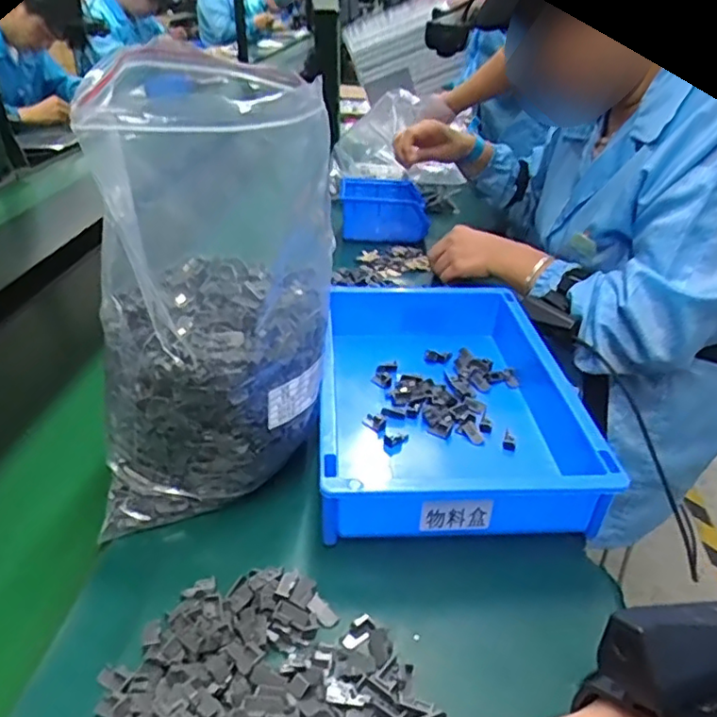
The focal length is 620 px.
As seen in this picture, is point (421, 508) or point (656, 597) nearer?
point (421, 508)

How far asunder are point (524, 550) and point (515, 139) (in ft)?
3.168

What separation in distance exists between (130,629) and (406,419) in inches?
10.80

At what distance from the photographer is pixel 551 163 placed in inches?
34.53

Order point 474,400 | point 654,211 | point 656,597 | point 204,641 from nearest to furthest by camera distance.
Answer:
point 204,641 < point 474,400 < point 654,211 < point 656,597

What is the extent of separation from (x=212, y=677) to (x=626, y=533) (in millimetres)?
712

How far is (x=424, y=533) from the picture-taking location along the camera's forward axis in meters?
0.442

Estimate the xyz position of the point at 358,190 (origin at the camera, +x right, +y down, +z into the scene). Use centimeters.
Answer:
(-0.1, -27.8, 101.7)

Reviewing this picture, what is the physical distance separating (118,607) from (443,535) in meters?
0.225

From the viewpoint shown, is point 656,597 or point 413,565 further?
point 656,597

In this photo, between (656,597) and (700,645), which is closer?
(700,645)

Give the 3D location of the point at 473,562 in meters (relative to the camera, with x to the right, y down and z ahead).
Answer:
(0.082, 0.147, 0.442)

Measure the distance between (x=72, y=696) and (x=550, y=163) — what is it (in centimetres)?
83.2

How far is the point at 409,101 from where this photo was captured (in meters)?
1.036

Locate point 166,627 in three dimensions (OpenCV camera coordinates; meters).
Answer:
(-0.117, 0.164, 0.376)

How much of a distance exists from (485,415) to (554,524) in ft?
0.447

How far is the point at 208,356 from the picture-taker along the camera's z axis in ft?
1.262

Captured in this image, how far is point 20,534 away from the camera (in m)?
0.446

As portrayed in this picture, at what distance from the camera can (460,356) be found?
63.8 centimetres

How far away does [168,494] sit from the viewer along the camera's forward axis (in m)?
0.450

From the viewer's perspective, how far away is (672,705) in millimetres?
236

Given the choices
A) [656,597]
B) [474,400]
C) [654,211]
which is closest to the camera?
[474,400]

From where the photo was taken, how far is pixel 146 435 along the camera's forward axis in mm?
422
